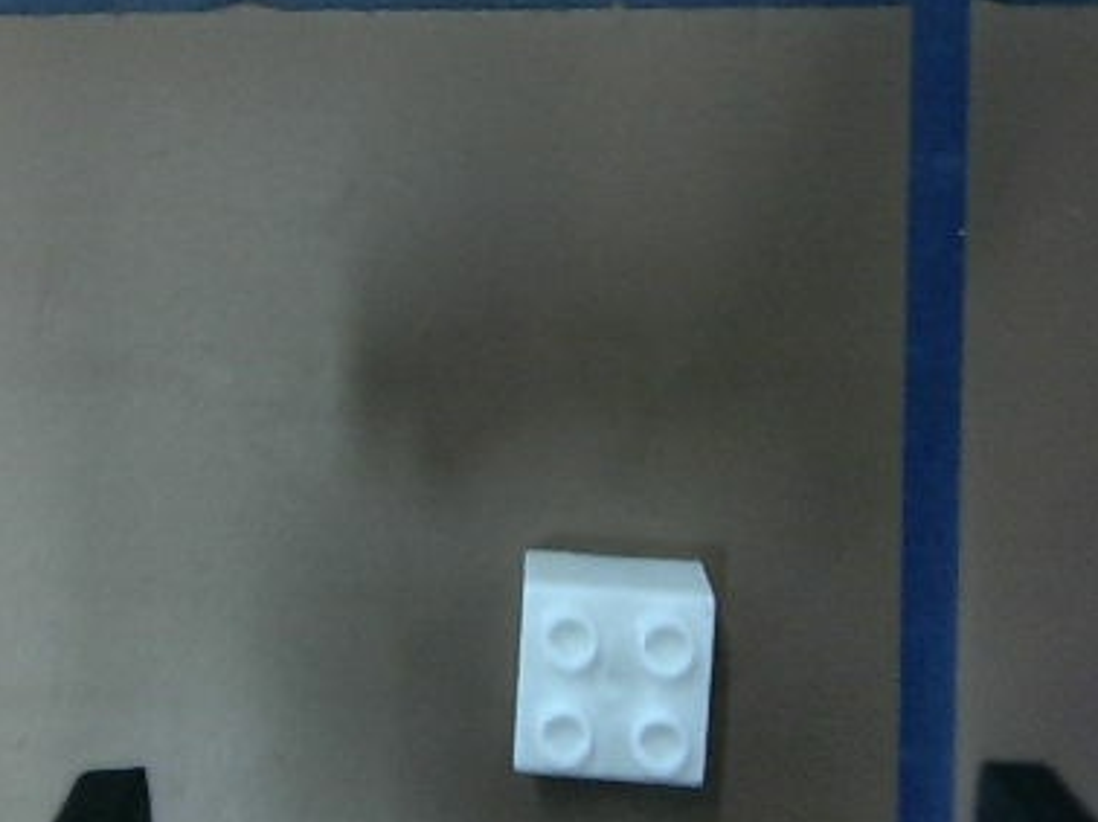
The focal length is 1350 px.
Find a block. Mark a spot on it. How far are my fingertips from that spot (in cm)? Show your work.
Where the fingertips would meet: at (570, 779), depth ≈ 16.0 cm
Block: at (617, 640), depth ≈ 22.4 cm
Ahead = object depth - fingertip depth = 22.4 - 16.0 = 6.4 cm
Right of the fingertips ≈ 1.3 cm
Down from the fingertips ≈ 0.0 cm
Straight-line distance = √(ahead² + right² + down²) = √(6.4² + 1.3² + 0.0²) = 6.5 cm
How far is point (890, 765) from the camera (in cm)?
24.0
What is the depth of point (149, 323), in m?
0.241
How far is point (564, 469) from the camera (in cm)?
23.9
